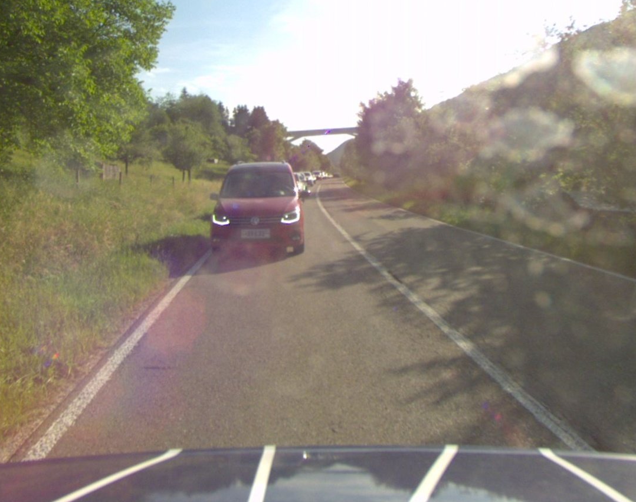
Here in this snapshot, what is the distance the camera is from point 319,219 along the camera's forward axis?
1851 centimetres

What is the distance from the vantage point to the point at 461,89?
113 ft

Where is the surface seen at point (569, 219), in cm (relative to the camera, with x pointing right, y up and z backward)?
(686, 95, -1563)

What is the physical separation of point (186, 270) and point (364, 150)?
115ft

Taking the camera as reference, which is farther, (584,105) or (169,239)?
(584,105)

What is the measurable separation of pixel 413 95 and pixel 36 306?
42.1 m

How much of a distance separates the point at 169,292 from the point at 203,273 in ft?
4.60

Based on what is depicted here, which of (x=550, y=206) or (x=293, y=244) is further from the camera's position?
(x=550, y=206)

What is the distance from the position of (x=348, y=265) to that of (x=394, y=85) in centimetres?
3583

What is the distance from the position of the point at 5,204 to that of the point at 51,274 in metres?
4.47

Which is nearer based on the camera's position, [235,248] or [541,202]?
[235,248]

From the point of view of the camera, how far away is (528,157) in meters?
16.4

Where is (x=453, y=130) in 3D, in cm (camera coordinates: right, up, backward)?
(670, 619, -2746)

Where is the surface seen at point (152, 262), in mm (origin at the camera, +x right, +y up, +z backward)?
(-2913, -194, -9168)

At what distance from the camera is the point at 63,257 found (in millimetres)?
8684

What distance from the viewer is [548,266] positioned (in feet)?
29.4

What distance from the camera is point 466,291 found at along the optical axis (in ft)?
24.5

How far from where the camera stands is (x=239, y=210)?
9767 millimetres

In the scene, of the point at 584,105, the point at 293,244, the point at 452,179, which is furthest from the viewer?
the point at 452,179

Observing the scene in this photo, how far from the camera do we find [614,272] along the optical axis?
823 cm

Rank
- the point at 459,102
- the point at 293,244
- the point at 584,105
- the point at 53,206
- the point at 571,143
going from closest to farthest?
1. the point at 293,244
2. the point at 53,206
3. the point at 571,143
4. the point at 584,105
5. the point at 459,102

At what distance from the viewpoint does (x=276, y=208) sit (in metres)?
9.92

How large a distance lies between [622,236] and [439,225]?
432 cm
